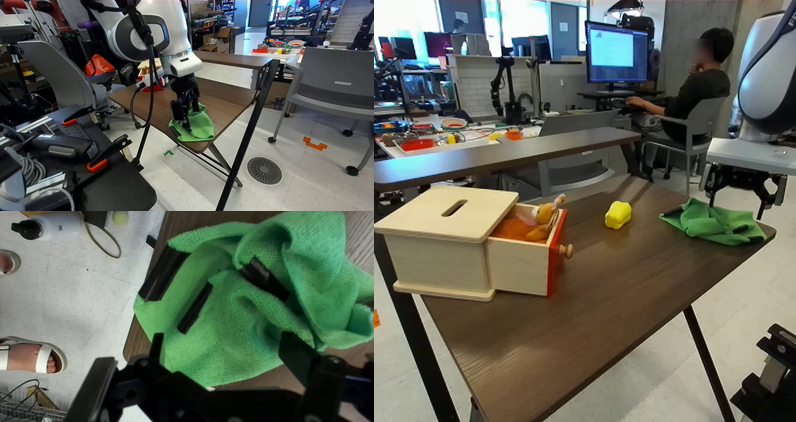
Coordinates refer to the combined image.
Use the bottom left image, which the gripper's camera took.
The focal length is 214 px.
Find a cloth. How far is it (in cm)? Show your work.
Location: (231, 320)
Edge pixels: (142, 328), (352, 263)
Size in pixels = √((352 - 142)² + (328 - 263)²) = 220 px
Physical size ≈ 16.7 cm
Depth = focal length · physical size / size in pixels = 214 · 16.7 / 220 = 16.2 cm
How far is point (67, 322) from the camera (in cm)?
102.2
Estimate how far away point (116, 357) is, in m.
1.128
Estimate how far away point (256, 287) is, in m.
0.141
